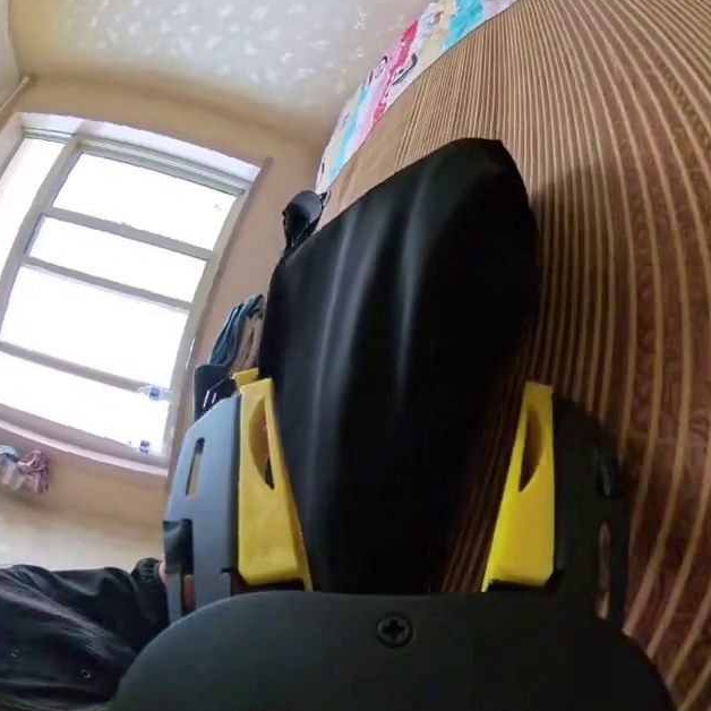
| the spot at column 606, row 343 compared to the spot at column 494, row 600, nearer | spot at column 494, row 600 |
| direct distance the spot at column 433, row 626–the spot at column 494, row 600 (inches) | 0.5 |
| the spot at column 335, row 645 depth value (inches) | 1.5 |
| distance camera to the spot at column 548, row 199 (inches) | 7.3 |
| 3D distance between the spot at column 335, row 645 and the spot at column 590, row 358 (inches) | 6.7 |
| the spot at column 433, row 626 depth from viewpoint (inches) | 1.5 |
